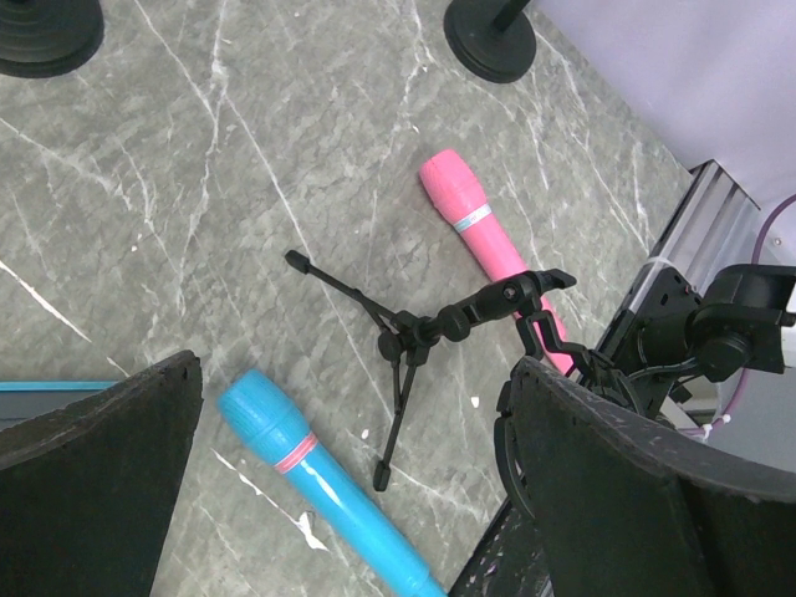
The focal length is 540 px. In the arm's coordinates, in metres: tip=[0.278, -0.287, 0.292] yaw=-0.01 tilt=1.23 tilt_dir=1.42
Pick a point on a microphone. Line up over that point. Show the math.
Microphone: pixel (450, 183)
Spot straight below the gripper: (239, 430)
Gap right in the picture ≈ 0.161 m
Gap up in the picture ≈ 0.218 m
Picture right, in the arm's axes = (cos(yaw), sin(yaw)) = (cos(-0.01), sin(-0.01)) = (1.000, -0.010)
Picture up, in the arm's axes = (-sin(yaw), cos(yaw)) = (0.010, 1.000)
Move = gap right × picture right + gap up × picture up = 0.161 × (1.000, -0.010) + 0.218 × (0.010, 1.000) = (0.163, 0.216) m
Goal = tip + move = (0.278, -0.287) + (0.163, 0.216) = (0.441, -0.071) m
Distance to move = √(0.163² + 0.216²) = 0.271 m
Lined up to begin with (within 0.02 m)? 0.271 ≥ 0.02, so no
